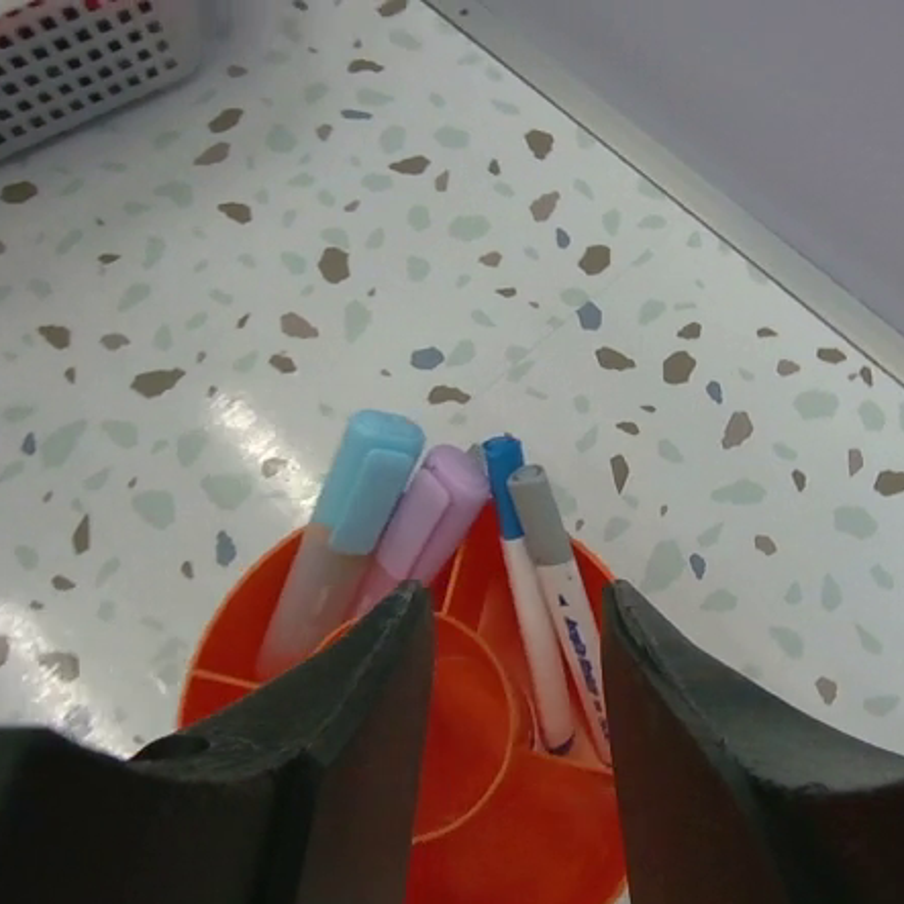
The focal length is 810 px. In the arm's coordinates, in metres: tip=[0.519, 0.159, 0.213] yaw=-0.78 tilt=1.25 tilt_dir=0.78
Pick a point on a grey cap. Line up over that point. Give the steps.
Grey cap: at (547, 539)
Where the gripper would land: (511, 666)
Error right in the picture ≈ 0.011 m
Error up in the picture ≈ 0.040 m
Picture right, in the arm's axes = (cos(yaw), sin(yaw)) = (cos(-0.78), sin(-0.78)) = (0.711, -0.703)
Picture up, in the arm's axes = (-sin(yaw), cos(yaw)) = (0.703, 0.711)
Move = error right × picture right + error up × picture up = 0.011 × (0.711, -0.703) + 0.040 × (0.703, 0.711) = (0.036, 0.021) m
New position = tip + move = (0.519, 0.159) + (0.036, 0.021) = (0.555, 0.180) m
Distance to move = √(0.036² + 0.021²) = 0.042 m
Lined up already (within 0.02 m)? 0.042 ≥ 0.02, so no
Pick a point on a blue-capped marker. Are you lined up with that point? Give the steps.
Blue-capped marker: at (378, 449)
Where the gripper would land: (511, 666)
Error right in the picture ≈ -0.039 m
Error up in the picture ≈ 0.059 m
Picture right, in the arm's axes = (cos(yaw), sin(yaw)) = (cos(-0.78), sin(-0.78)) = (0.711, -0.703)
Picture up, in the arm's axes = (-sin(yaw), cos(yaw)) = (0.703, 0.711)
Move = error right × picture right + error up × picture up = -0.039 × (0.711, -0.703) + 0.059 × (0.703, 0.711) = (0.014, 0.069) m
New position = tip + move = (0.519, 0.159) + (0.014, 0.069) = (0.533, 0.228) m
Distance to move = √(0.014² + 0.069²) = 0.070 m
Lined up (within 0.02 m)? 0.070 ≥ 0.02, so no
